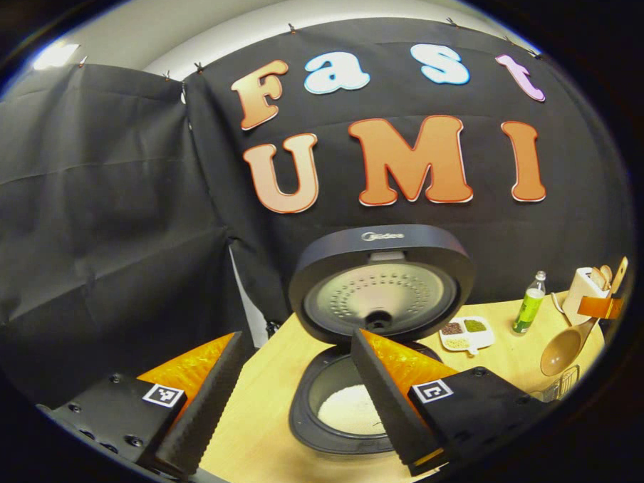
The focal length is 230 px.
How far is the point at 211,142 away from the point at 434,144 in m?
0.939

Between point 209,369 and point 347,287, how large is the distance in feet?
0.671

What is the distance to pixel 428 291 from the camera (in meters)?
0.252

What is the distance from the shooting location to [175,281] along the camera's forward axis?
703 millimetres

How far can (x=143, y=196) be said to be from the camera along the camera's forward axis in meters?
0.606

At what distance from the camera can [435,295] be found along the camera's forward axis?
25.6 centimetres

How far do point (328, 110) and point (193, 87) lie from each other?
84.2 cm

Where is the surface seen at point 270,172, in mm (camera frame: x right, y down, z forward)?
(-198, -312, 839)

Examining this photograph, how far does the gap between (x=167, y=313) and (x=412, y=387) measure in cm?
84.9

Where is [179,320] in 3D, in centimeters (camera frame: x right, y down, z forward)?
(-53.4, 35.0, 69.3)

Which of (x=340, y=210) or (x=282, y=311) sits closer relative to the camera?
(x=340, y=210)

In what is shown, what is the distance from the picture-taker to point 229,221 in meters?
0.996

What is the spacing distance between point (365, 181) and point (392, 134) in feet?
0.634

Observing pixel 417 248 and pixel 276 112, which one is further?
pixel 276 112

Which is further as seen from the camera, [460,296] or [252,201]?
[252,201]

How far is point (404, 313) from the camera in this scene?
0.294 metres

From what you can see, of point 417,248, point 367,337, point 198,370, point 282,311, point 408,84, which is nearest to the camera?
point 198,370

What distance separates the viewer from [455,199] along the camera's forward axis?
1.958 ft

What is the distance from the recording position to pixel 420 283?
0.799 feet

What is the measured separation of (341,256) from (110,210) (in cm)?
72.6

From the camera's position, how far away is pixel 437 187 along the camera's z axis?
1.988 ft

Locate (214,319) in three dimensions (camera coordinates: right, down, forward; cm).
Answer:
(-49.1, 42.3, 92.0)

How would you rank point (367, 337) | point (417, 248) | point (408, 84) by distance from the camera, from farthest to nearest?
point (408, 84) > point (417, 248) > point (367, 337)
